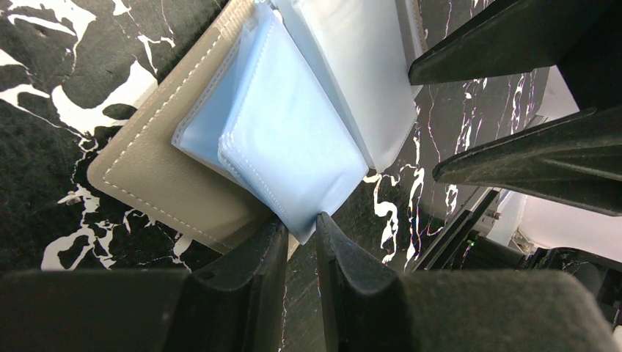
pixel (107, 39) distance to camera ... 85 mm.
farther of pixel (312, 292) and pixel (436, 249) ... Pixel (436, 249).
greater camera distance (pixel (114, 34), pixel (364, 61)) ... Pixel (364, 61).
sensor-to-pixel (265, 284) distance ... 79 mm.
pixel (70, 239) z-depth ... 94 mm.
